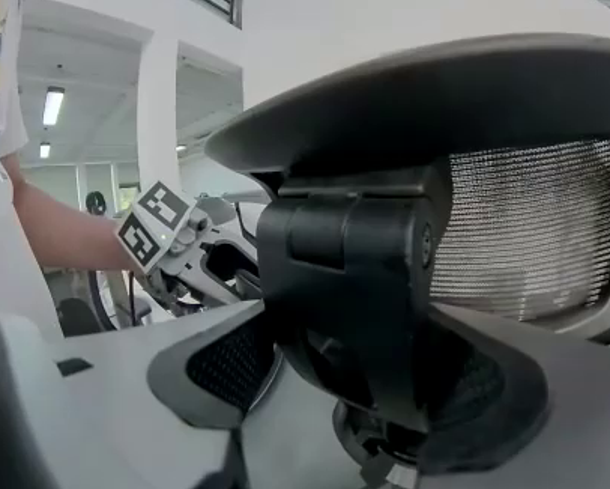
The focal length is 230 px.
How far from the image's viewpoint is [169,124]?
1.39 m

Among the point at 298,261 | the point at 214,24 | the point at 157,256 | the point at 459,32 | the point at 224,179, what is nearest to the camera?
the point at 298,261

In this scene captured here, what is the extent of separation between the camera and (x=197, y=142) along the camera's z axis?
15.810 feet

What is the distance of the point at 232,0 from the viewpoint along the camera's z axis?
1627mm

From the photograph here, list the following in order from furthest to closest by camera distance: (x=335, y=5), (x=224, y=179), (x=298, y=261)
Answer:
1. (x=224, y=179)
2. (x=335, y=5)
3. (x=298, y=261)

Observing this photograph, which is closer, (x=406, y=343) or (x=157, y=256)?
(x=406, y=343)

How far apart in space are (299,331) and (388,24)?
188.6cm

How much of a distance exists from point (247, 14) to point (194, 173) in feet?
14.47

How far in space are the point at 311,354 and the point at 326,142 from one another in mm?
94

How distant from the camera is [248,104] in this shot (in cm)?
191.0

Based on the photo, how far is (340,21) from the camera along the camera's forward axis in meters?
1.20

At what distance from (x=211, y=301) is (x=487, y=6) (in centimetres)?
204.4

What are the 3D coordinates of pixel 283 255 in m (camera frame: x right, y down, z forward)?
(-0.009, 0.004, 0.094)

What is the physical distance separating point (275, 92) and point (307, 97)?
2098 mm

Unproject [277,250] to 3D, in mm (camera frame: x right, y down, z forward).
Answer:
(-12, 3, 96)

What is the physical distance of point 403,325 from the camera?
0.241 ft

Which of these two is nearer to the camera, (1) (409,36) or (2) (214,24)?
(1) (409,36)

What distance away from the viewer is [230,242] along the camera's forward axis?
0.31 metres

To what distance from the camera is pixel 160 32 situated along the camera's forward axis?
1.10m

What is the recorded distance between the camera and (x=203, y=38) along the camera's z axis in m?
1.41

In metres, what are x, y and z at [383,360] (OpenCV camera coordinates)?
(0.029, 0.046, 0.083)

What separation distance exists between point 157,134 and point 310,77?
122.2 cm

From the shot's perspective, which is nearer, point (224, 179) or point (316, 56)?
point (316, 56)
